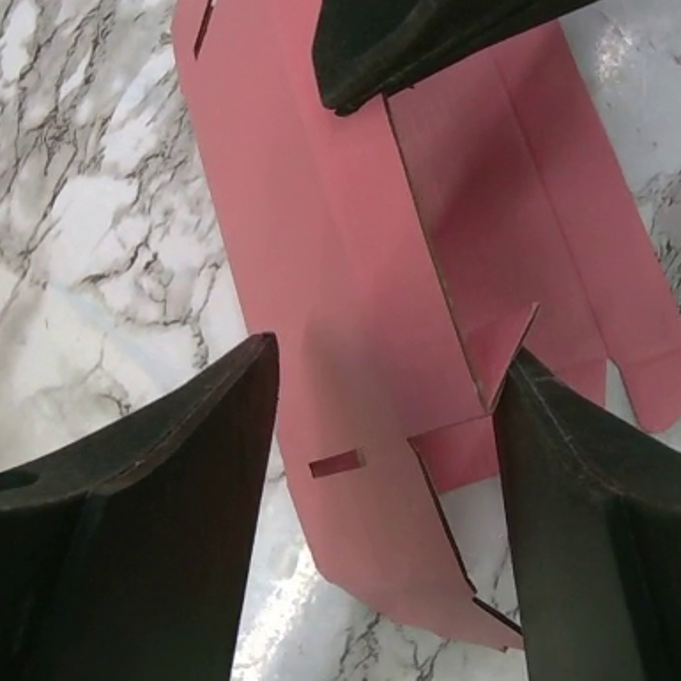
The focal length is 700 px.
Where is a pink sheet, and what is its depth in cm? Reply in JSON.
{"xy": [400, 239], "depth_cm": 12.7}
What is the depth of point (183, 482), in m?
0.08
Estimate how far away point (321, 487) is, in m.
0.18
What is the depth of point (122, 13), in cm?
26.0
